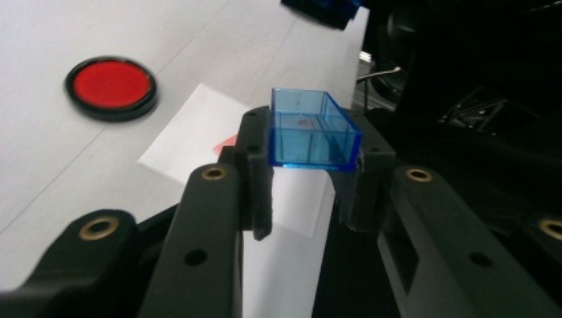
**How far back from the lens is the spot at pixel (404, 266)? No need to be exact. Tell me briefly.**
Seen from the camera, the spot at pixel (404, 266) lies at a depth of 7 centimetres.

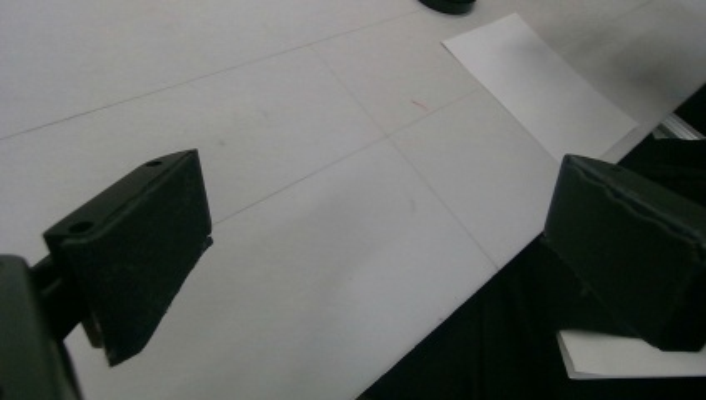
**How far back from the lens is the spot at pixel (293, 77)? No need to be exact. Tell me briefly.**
Seen from the camera, the spot at pixel (293, 77) lies at a depth of 24 centimetres.

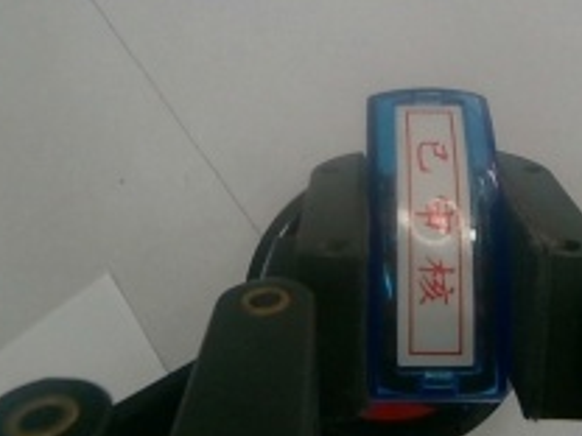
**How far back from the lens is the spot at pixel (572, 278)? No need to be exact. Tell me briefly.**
Seen from the camera, the spot at pixel (572, 278) lies at a depth of 7 centimetres.

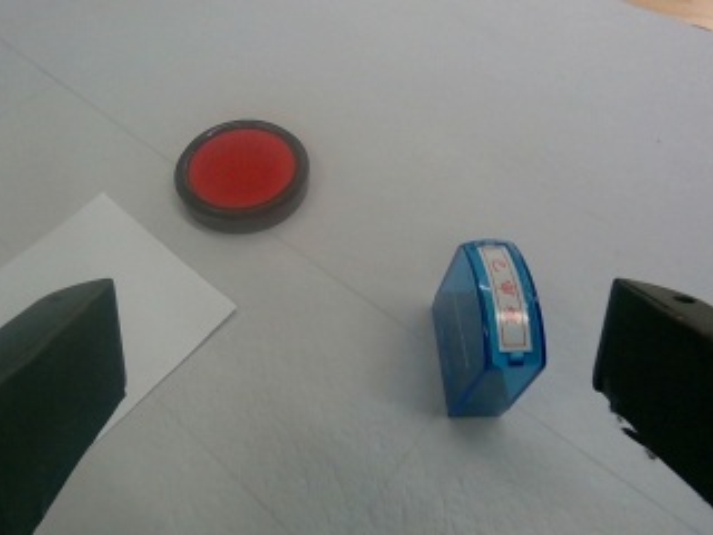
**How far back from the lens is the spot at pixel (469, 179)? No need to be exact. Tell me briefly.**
Seen from the camera, the spot at pixel (469, 179) lies at a depth of 26 centimetres.

